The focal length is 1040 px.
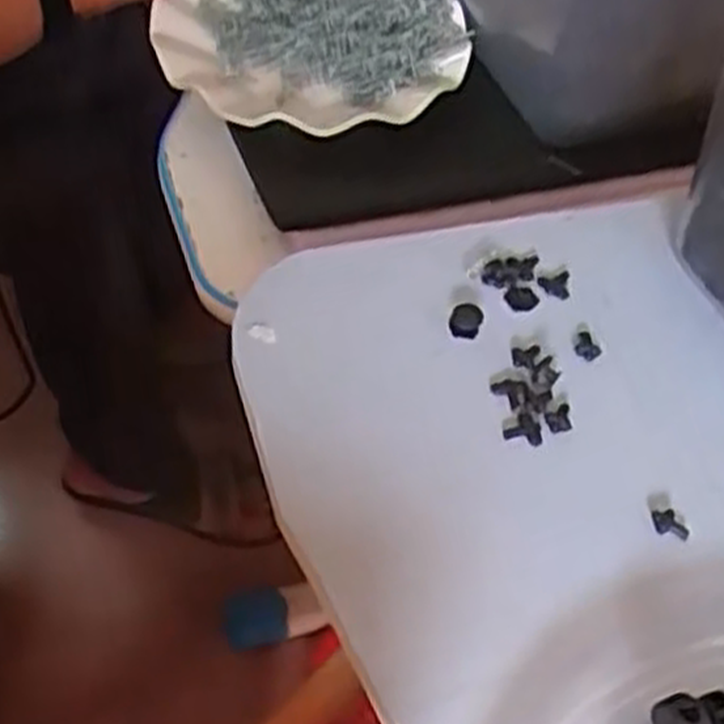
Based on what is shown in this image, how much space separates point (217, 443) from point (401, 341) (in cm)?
86.5

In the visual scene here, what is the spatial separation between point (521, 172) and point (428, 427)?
233 mm

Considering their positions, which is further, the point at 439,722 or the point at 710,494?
the point at 710,494

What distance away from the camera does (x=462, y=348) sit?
16.63 inches

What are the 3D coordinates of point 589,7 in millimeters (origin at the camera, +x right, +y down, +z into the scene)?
(114, -178, 535)

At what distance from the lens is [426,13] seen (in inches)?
25.35

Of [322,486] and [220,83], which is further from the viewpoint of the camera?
[220,83]

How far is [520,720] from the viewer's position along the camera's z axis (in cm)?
32.5

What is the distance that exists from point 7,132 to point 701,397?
0.573 m

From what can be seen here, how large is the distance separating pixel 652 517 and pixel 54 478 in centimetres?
91.1

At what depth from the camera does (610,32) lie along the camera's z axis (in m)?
0.547

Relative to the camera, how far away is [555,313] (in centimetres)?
44.2

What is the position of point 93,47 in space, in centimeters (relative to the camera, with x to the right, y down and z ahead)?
(-18.0, -21.0, 69.8)

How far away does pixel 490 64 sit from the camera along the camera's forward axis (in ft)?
2.029

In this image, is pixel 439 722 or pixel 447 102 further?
pixel 447 102

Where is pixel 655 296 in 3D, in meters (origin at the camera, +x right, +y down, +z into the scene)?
(0.125, -0.028, 0.451)

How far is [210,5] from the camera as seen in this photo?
0.637m

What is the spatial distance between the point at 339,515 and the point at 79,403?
2.864 ft

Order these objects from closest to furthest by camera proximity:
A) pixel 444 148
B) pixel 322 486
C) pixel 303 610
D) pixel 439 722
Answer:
pixel 439 722 → pixel 322 486 → pixel 444 148 → pixel 303 610

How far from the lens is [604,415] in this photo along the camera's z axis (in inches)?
16.13

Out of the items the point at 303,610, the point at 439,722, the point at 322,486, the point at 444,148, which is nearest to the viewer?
the point at 439,722

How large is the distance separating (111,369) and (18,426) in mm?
117

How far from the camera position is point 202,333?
44.01 inches
